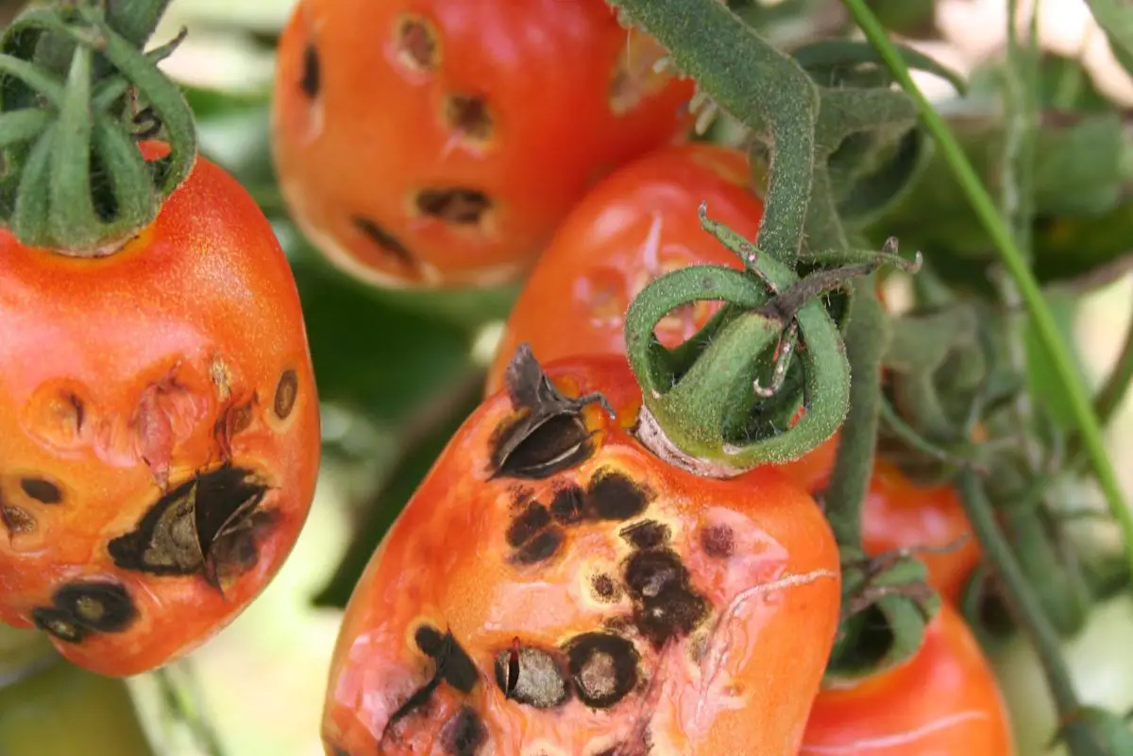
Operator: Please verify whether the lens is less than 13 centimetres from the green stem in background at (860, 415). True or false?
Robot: false
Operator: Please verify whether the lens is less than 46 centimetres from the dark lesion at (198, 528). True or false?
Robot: true
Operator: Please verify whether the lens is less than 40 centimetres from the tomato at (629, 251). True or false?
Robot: true
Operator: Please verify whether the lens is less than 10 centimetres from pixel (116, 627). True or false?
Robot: false
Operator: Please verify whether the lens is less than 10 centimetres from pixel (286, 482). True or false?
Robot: false
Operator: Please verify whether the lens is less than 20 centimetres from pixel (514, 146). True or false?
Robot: false
